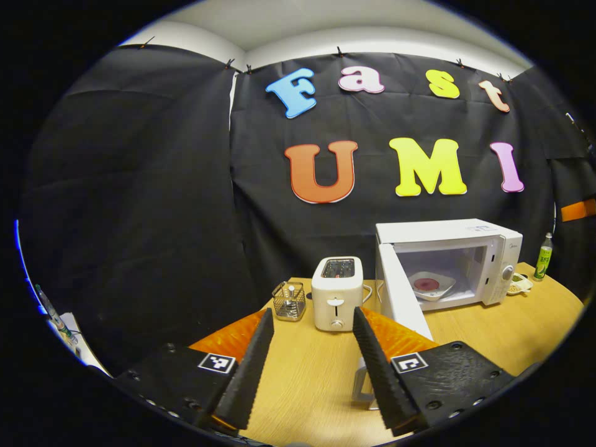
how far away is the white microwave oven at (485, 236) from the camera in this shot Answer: 11.8 inches
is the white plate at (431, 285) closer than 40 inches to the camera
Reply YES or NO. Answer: YES
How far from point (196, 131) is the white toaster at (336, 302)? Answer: 32.5 inches
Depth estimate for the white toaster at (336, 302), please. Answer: 14.9 inches
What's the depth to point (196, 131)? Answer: 25.5 inches
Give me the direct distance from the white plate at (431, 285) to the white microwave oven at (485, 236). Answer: 8.9 inches
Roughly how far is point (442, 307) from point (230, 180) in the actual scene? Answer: 35.7 inches
